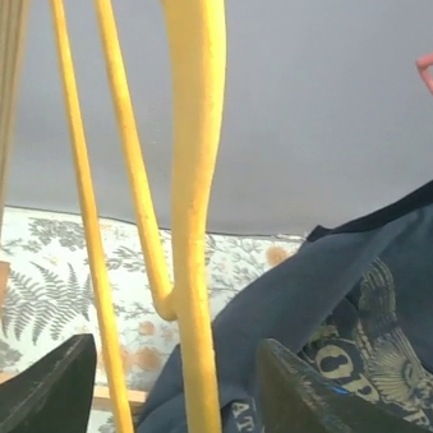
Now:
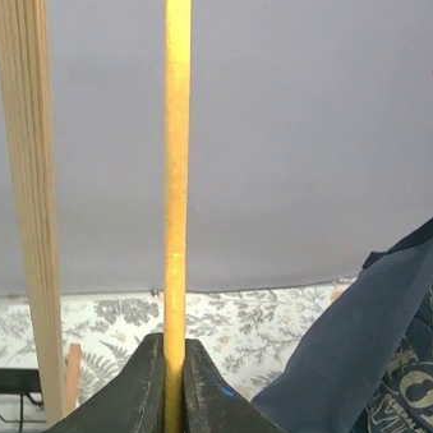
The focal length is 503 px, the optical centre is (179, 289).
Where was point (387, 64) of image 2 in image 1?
[372, 33]
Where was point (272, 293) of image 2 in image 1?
[212, 238]
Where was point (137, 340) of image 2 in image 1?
[71, 268]
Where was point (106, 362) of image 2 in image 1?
[35, 284]
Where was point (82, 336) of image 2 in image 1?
[12, 254]
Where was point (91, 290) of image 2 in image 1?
[27, 205]
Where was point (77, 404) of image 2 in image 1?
[0, 327]
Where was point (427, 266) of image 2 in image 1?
[366, 253]
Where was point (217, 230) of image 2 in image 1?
[169, 167]
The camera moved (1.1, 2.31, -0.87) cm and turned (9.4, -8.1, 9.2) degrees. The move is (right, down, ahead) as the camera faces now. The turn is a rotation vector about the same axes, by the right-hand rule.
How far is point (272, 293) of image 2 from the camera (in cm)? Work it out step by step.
In image 1: (212, 238)
Lens distortion: small
With the camera's turn undone = (212, 238) rotated by (-9.4, 8.1, -9.2) degrees = (282, 310)
Shift in y = 310 - 293 = 17 px
Pixels from centre = 310 - 289 = 21 px
Depth = (focal length * move down - pixels from centre * move ahead) / shift = (503 * 2.31 - 21 * (-0.87)) / 17 = (1161.93 - (-18.27)) / 17 = 1180.2 / 17 = 69.4 cm
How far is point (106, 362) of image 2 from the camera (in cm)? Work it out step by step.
In image 1: (35, 284)
Lens distortion: small
With the camera's turn undone = (35, 284) rotated by (-9.4, 8.1, -9.2) degrees = (115, 383)
Shift in y = 383 - 362 = 21 px
Pixels from centre = 383 - 289 = 94 px
Depth = (focal length * move down - pixels from centre * move ahead) / shift = (503 * 2.31 - 94 * (-0.87)) / 21 = (1161.93 - (-81.78)) / 21 = 1243.71 / 21 = 59.2 cm
